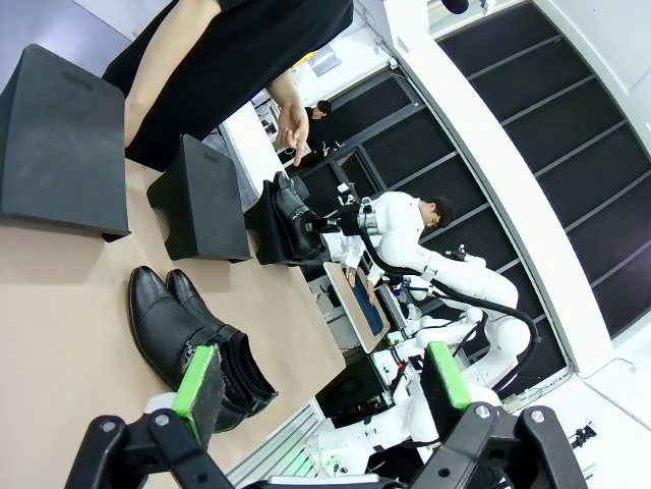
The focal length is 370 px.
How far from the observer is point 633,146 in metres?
3.431

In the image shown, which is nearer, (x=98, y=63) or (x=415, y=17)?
(x=98, y=63)

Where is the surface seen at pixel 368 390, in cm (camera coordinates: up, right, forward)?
(-83.3, 25.9, 207.3)

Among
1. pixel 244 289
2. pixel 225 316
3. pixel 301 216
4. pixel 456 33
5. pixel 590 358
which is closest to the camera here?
pixel 225 316

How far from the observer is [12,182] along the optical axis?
0.295m

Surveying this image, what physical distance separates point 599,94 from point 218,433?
5494mm

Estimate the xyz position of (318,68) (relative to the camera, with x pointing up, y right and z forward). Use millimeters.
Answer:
(2650, -90, 4966)

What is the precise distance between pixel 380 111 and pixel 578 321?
3.863 meters

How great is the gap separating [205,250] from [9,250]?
0.366 metres

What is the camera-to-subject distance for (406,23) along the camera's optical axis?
413.2 cm

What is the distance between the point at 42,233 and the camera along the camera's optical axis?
0.384 meters

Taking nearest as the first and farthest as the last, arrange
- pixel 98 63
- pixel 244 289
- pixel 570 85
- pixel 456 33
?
pixel 244 289, pixel 98 63, pixel 570 85, pixel 456 33

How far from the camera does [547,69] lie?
3.950m

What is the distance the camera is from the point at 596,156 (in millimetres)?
3652

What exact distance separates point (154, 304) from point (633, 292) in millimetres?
4951

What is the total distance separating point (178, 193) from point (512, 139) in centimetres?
454.8

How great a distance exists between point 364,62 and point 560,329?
4.435 metres

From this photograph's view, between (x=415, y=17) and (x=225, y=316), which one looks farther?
(x=415, y=17)

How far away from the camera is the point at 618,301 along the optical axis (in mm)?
3432

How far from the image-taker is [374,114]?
5072 millimetres

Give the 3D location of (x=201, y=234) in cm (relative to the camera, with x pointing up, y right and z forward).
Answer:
(2.8, -22.7, 65.6)

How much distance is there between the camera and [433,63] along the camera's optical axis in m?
4.571

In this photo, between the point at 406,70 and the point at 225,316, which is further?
the point at 406,70
